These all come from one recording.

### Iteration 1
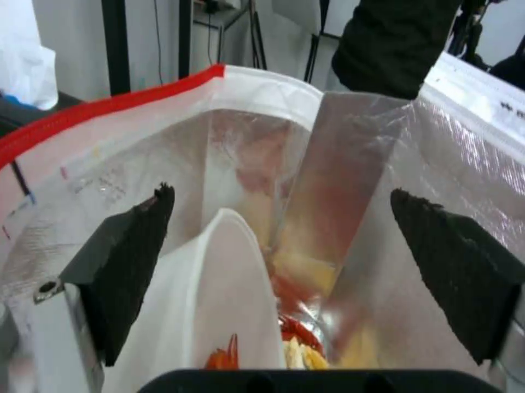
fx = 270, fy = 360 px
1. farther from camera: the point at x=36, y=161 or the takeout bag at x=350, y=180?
takeout bag at x=350, y=180
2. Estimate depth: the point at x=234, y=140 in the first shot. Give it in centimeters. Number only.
25.0

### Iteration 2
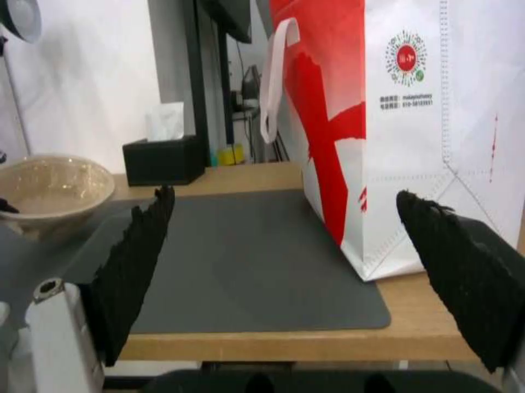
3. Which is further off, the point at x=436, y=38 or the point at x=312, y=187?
point at x=312, y=187
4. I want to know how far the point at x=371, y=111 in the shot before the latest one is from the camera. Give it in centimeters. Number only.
24.8
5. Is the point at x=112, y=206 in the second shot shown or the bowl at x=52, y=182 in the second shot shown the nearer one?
bowl at x=52, y=182 in the second shot shown

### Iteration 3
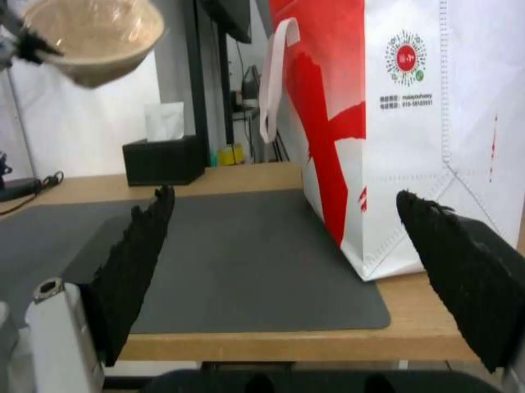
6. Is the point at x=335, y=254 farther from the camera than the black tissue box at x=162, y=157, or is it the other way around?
black tissue box at x=162, y=157
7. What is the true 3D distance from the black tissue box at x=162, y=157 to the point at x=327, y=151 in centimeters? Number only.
55.6

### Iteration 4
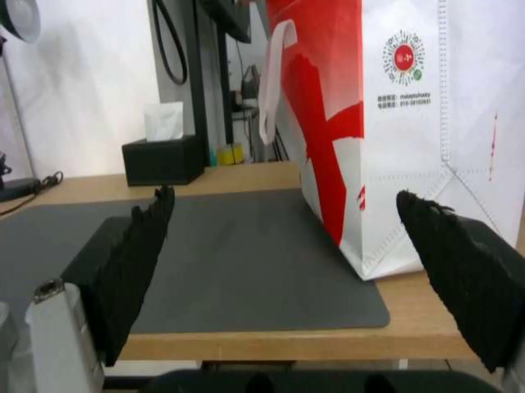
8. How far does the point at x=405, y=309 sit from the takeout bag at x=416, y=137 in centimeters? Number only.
14.7
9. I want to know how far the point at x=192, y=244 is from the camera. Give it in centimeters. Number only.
46.4

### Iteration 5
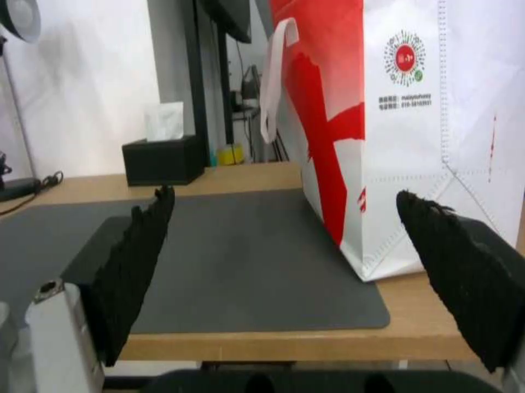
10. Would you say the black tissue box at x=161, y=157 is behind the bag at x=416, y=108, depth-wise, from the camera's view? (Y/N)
Y.
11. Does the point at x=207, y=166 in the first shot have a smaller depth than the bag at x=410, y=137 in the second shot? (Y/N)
Y.
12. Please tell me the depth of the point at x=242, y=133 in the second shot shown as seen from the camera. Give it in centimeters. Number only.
198.9
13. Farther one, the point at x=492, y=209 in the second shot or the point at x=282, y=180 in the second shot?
point at x=282, y=180 in the second shot
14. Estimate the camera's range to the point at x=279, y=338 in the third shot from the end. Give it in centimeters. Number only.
28.5
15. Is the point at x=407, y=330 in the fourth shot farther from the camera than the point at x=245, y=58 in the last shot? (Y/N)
N.
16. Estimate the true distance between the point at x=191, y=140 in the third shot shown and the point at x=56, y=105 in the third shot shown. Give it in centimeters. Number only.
56.2
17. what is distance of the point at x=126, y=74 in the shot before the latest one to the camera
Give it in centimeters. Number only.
89.3
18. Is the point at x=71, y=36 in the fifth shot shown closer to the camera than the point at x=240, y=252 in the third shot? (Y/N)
N.
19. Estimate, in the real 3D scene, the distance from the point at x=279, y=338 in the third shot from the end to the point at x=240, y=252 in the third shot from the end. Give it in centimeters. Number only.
16.0
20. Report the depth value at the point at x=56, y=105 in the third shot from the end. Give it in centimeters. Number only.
93.8
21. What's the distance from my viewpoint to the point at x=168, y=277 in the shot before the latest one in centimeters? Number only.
38.6
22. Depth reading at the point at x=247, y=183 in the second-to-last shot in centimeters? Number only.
73.2
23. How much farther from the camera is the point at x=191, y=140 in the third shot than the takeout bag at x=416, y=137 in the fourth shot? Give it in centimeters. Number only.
47.8
